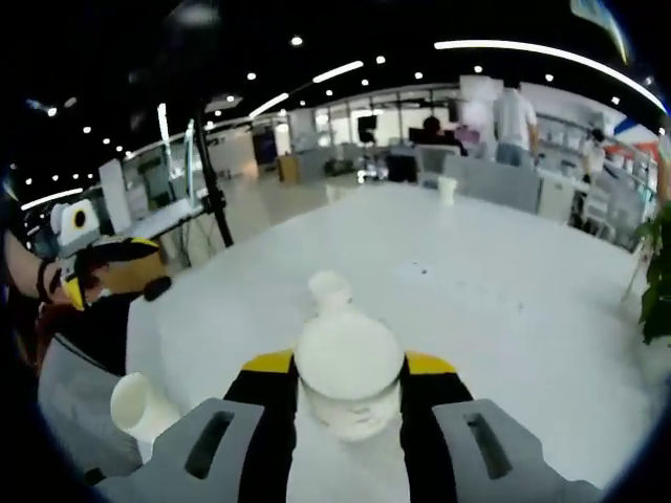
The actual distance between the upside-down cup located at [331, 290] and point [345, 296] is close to 18 mm.
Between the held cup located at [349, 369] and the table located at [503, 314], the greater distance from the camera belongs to the table.
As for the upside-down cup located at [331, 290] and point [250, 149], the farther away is point [250, 149].
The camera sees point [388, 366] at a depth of 89 mm.
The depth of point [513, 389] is 174 mm.
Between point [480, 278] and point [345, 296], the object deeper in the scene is point [480, 278].
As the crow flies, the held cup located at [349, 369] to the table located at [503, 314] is 318 mm.
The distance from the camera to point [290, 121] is 4975 mm.
